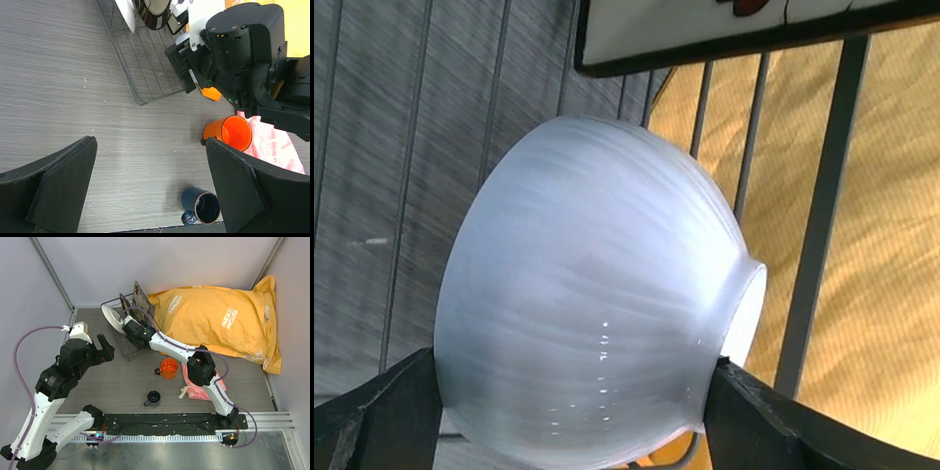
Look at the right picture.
[request] Give your best guess for how wide the white bowl seen at (589, 295) is. (in centimeters) Round it. Use a full sentence.
[reply] Measured across, the white bowl seen at (589, 295) comes to 9 centimetres.
[request] i need the depth for the white bowl seen at (589, 295)
(in centimeters) Round it. Use a full sentence.
[reply] Relative to the camera, the white bowl seen at (589, 295) sits at a depth of 12 centimetres.
